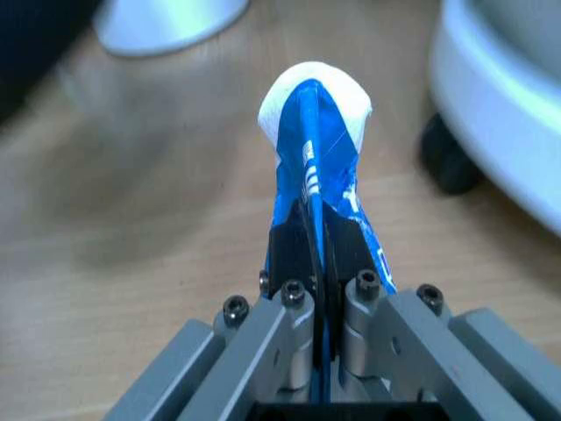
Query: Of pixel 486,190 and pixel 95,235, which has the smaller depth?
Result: Pixel 486,190.
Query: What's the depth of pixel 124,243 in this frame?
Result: Roughly 320 mm.
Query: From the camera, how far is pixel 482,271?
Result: Roughly 242 mm.
